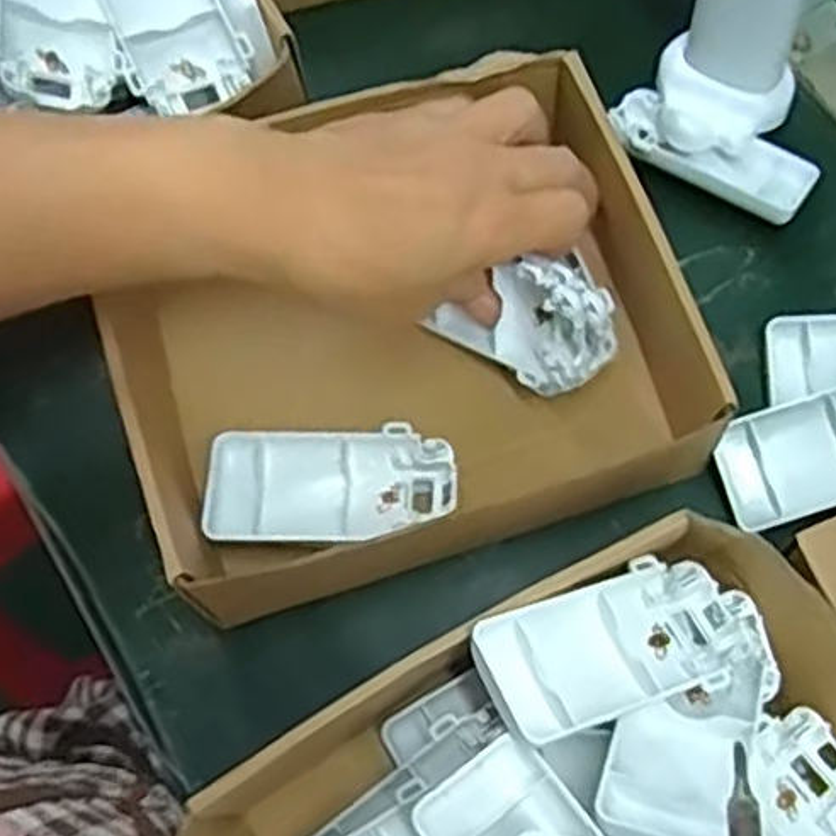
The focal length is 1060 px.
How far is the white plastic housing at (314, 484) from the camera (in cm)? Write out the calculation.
Edge pixels: (203, 492), (458, 479)
Real size ≈ 10.0 cm
Size in pixels = √((458 − 203)² + (492 − 479)²) = 255 px
Depth = focal length × real size / size in pixels = 1060 × 10.0 / 255 = 41.6 cm
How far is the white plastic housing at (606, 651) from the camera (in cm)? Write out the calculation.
Edge pixels: (480, 676), (760, 618)
Real size ≈ 9.7 cm
Size in pixels = √((760 − 480)² + (676 − 618)²) = 286 px
Depth = focal length × real size / size in pixels = 1060 × 9.7 / 286 = 36.0 cm
